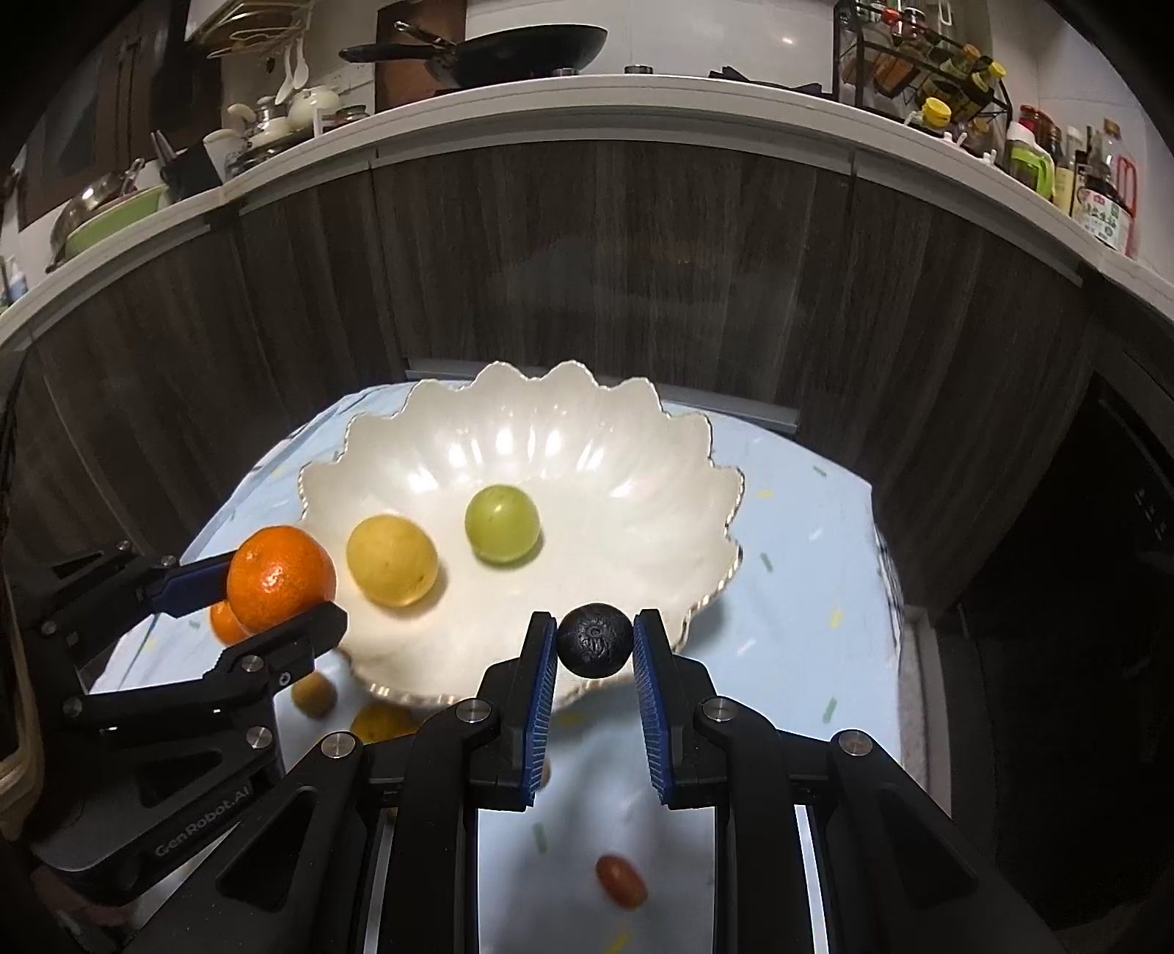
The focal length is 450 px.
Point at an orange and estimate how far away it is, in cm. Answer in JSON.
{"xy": [279, 574], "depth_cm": 12.3}
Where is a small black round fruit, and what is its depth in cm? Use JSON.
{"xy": [593, 637], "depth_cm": 11.4}
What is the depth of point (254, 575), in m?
0.120
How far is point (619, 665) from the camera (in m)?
0.116
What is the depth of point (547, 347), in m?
0.569
